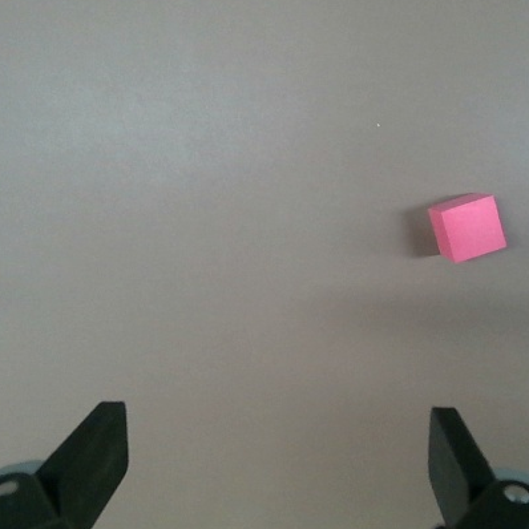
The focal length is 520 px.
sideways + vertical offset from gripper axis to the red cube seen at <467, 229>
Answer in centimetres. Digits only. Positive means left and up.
(-17.8, 4.0)
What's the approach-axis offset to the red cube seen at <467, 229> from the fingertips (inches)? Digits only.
15.6
